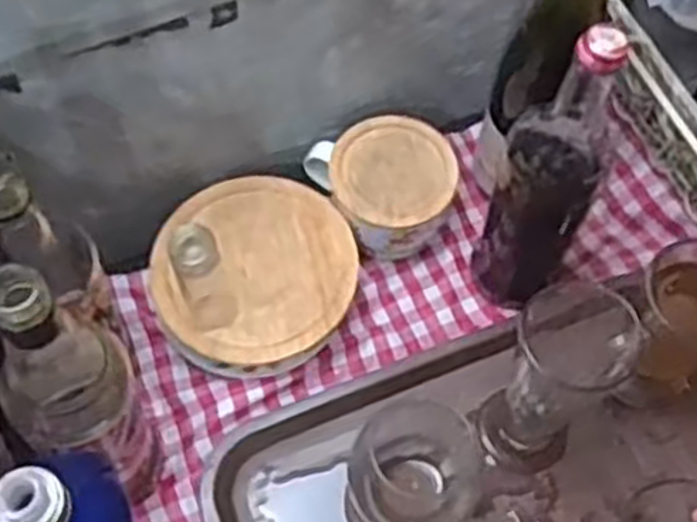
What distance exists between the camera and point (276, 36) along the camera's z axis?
2.225 ft

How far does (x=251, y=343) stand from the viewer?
2.320ft

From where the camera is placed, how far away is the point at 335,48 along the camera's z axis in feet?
2.351

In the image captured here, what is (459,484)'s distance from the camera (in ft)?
2.333

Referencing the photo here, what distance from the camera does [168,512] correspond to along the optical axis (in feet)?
2.284

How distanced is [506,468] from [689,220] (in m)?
0.242

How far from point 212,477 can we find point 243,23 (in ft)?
1.049

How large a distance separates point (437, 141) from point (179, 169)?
0.664 feet

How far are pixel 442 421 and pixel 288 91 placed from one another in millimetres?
273

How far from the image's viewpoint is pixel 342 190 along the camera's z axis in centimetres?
74.5

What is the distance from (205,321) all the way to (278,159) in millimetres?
161

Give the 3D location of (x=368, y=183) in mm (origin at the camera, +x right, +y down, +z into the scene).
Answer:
(15, -59, 749)

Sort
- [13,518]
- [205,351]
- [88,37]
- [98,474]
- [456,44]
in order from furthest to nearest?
[456,44] > [205,351] > [88,37] > [98,474] > [13,518]

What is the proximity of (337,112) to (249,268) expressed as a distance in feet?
0.493

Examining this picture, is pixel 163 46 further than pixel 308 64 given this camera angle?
No

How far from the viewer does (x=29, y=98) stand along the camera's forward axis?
0.616 metres

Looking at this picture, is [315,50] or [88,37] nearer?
[88,37]

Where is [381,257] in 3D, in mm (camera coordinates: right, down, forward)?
(27, -3, 796)

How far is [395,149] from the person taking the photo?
2.511 ft

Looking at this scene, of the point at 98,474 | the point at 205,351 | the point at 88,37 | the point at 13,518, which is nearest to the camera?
the point at 13,518

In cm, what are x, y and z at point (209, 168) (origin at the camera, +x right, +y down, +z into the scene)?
(-11.0, -7.4, 77.4)

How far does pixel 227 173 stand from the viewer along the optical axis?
784 mm

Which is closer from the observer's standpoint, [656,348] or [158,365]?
[656,348]
